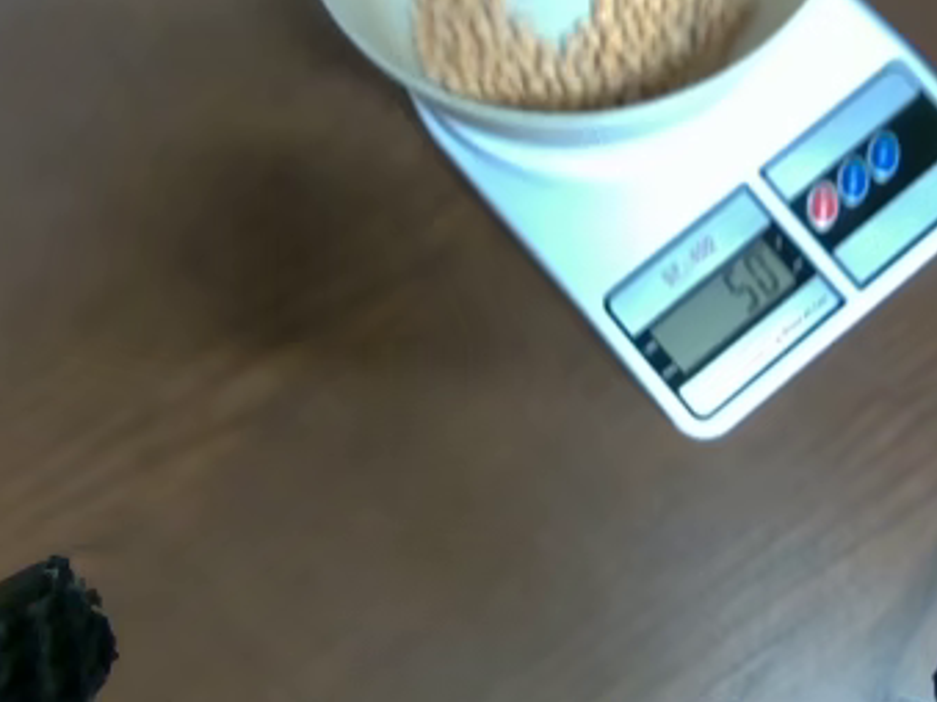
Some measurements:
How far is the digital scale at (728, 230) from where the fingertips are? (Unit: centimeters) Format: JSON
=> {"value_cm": 24.6}
